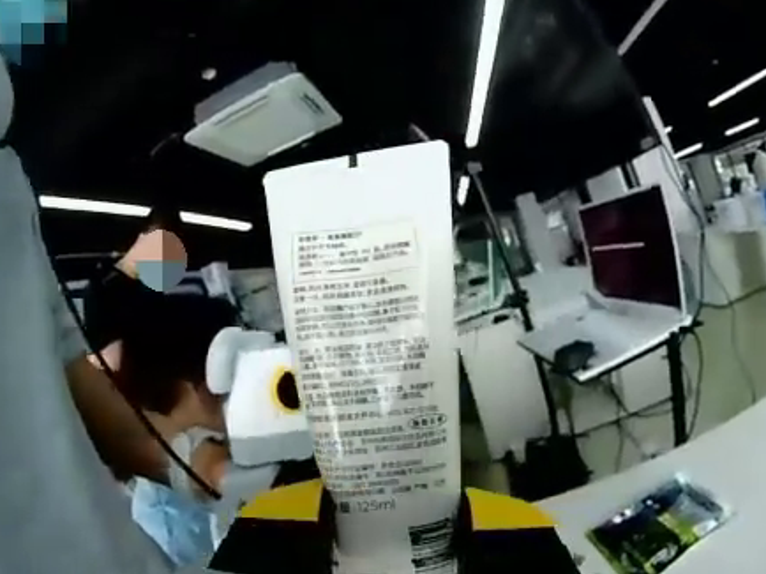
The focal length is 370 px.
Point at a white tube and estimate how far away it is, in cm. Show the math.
Location: (359, 223)
Endpoints: (310, 420), (457, 402)
Size in the image = sqrt((457 - 310)^2 + (420 - 402)^2) = 148 px
Actual size: about 4.0 cm
Depth = focal length * actual size / size in the image = 370 * 4.0 / 148 = 10.0 cm
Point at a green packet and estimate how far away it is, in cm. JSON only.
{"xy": [645, 536], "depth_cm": 28.5}
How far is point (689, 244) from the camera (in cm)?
275.4
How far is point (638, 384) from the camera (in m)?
1.671
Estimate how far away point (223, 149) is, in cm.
241.6
